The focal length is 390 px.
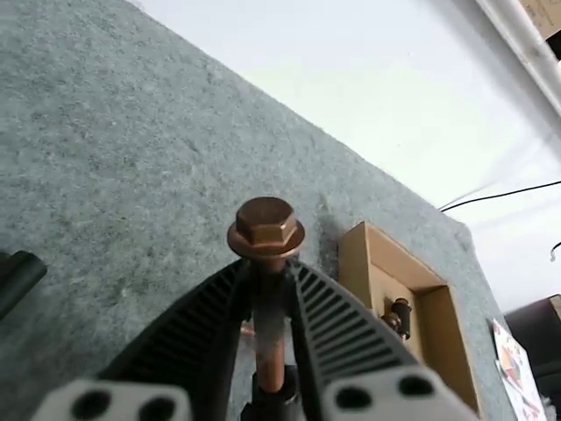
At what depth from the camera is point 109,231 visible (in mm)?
246

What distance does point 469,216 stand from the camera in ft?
2.457

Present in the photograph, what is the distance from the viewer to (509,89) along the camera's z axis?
1.759 feet

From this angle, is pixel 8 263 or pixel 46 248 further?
pixel 46 248

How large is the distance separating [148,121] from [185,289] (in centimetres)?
14.6

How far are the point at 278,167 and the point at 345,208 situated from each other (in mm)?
106

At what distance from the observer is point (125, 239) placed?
0.250 metres

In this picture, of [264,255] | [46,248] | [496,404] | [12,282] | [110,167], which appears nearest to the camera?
[264,255]

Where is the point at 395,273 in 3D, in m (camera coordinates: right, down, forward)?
(0.133, 0.072, 0.455)

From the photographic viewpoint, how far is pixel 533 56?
473 millimetres

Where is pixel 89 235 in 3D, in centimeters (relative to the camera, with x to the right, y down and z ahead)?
(-11.3, 1.5, 23.6)

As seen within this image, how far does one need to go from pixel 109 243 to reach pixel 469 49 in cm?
46.6

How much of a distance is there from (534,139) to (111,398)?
2.319ft

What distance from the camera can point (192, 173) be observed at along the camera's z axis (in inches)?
12.81

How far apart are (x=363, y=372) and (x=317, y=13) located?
0.422 metres

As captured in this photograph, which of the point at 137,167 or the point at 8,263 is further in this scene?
the point at 137,167

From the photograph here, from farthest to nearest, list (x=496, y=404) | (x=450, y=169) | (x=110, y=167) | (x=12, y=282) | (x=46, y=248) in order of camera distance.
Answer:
(x=450, y=169) → (x=496, y=404) → (x=110, y=167) → (x=46, y=248) → (x=12, y=282)

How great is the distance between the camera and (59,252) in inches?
8.60

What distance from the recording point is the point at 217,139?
374 mm

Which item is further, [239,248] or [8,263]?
[8,263]

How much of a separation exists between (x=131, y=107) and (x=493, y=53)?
0.435 metres

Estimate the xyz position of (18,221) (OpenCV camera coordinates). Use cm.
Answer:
(-14.0, 0.6, 21.3)

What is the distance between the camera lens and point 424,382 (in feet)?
0.254
